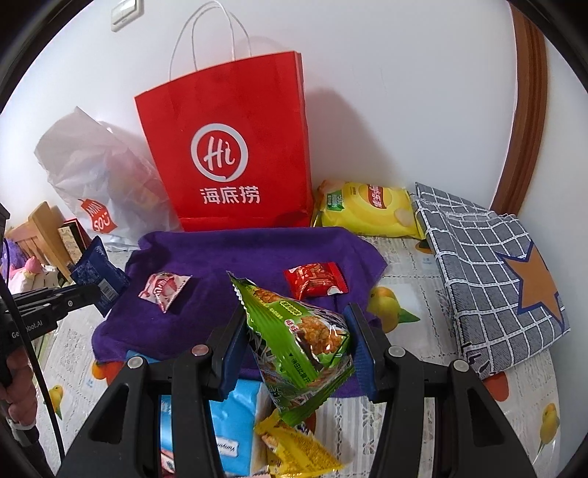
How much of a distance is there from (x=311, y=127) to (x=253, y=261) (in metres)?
0.24

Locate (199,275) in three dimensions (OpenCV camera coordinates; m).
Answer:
(-0.147, 0.038, 0.311)

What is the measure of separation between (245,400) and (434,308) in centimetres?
24.2

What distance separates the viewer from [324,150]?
1.223ft

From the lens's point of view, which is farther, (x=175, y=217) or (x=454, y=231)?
(x=175, y=217)

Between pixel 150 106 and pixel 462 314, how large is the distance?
0.46 meters

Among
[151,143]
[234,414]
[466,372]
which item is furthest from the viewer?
[151,143]

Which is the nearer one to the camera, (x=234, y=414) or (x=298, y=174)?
(x=234, y=414)

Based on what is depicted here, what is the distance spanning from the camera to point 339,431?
0.529 ft

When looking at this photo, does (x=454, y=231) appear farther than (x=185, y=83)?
Yes

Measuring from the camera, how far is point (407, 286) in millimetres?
275

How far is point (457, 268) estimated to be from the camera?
0.771 ft

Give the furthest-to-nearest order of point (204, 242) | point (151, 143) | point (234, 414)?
point (204, 242), point (151, 143), point (234, 414)

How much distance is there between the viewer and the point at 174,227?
377mm

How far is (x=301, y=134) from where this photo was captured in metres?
0.23

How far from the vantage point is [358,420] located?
168mm

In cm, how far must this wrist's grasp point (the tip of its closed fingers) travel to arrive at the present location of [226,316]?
16.5

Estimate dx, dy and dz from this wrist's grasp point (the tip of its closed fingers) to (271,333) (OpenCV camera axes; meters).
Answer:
(-0.012, -0.003, -0.042)

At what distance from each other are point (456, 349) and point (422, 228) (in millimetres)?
182

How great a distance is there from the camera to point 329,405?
7.21 inches

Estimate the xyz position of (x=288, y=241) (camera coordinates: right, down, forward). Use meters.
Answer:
(-0.015, -0.013, 0.325)

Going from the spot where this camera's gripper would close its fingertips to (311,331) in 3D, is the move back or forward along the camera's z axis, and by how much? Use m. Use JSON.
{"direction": "back", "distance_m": 0.041}

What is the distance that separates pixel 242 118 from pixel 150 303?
0.28 m

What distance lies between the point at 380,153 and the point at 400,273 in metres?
0.22

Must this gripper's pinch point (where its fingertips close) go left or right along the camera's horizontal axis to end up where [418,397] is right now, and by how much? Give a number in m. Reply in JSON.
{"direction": "right", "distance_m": 0.034}

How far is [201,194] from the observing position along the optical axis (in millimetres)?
309

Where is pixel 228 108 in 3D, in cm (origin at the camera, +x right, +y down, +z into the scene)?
(-8.2, -16.3, 21.5)
